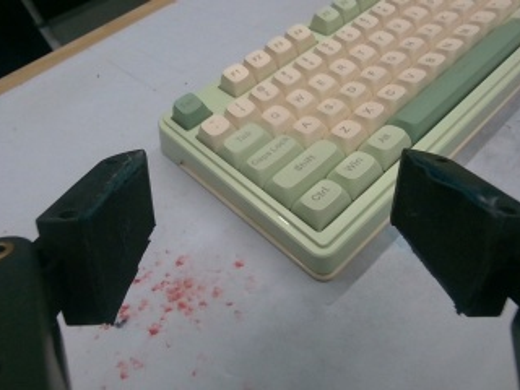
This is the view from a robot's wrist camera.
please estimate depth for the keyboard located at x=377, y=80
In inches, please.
8
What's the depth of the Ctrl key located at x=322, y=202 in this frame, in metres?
0.16
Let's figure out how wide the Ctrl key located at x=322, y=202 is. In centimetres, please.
2
